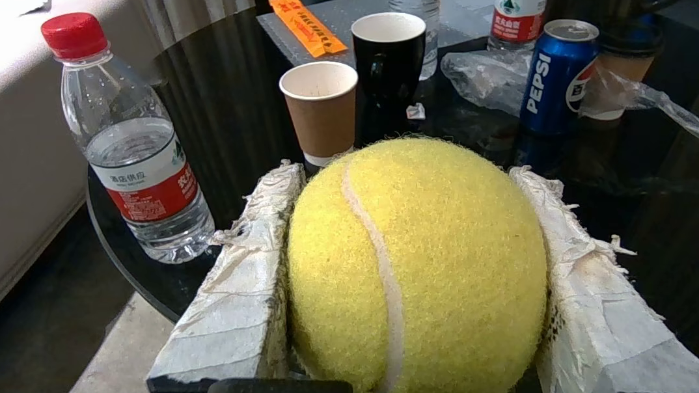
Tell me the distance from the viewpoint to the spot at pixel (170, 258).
The camera is 38.4 cm from the spot at pixel (170, 258).
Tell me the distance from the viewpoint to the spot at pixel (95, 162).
The camera is 31.1 cm from the spot at pixel (95, 162).
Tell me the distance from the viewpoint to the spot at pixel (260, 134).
The camera is 53.9 cm from the spot at pixel (260, 134).
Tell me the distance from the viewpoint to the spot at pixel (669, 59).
The camera is 60.4 cm from the spot at pixel (669, 59).
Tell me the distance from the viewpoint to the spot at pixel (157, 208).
The camera is 34.2 cm from the spot at pixel (157, 208).
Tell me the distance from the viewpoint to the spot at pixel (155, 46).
The camera is 110.7 cm from the spot at pixel (155, 46).
